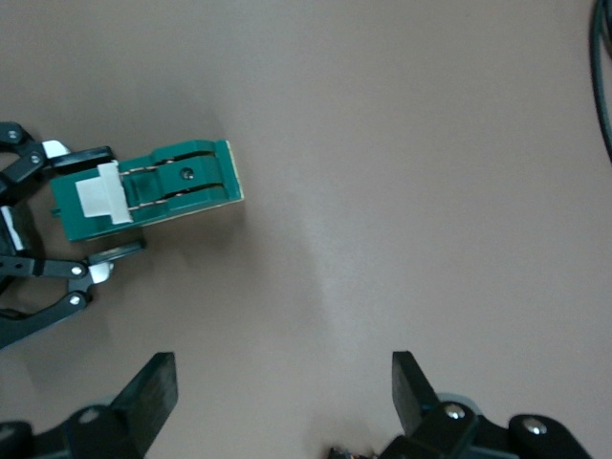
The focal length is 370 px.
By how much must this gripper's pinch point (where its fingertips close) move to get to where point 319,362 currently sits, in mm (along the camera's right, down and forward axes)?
(20, 47, 134)

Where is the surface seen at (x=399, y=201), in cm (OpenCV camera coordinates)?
(7.4, -2.4, 30.3)

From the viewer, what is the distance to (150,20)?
0.901 feet

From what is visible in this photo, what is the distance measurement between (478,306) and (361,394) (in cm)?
12.4

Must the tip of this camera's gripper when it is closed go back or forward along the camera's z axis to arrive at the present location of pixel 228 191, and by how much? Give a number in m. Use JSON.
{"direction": "forward", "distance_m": 0.095}

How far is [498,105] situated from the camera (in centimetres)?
31.2

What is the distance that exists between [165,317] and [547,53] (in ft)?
1.268

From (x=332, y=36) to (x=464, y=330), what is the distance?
266mm

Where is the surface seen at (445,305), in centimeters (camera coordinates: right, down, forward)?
(11.5, 6.3, 31.1)

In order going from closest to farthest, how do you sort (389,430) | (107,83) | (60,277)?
(60,277), (107,83), (389,430)

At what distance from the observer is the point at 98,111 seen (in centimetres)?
27.1

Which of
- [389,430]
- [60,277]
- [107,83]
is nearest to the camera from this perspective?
[60,277]

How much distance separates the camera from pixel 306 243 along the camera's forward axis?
0.965 feet

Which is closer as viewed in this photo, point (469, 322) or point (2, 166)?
point (2, 166)

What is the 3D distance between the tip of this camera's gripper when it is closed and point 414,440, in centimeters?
8.4

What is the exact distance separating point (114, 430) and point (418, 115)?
0.290 meters

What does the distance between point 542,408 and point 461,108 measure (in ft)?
0.894

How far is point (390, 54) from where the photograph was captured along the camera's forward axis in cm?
29.9

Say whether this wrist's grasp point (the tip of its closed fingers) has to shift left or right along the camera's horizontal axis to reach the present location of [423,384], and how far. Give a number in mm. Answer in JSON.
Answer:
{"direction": "right", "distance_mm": 48}

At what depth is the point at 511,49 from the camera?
313mm

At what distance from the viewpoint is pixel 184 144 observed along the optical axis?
0.236 meters

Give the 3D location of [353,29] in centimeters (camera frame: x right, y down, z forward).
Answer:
(3.6, -16.2, 29.5)

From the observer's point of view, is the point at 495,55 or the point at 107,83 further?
the point at 495,55

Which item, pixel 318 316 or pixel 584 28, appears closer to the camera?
pixel 318 316

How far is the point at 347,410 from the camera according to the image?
301 mm

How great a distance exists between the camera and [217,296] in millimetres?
286

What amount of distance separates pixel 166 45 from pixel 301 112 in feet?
0.369
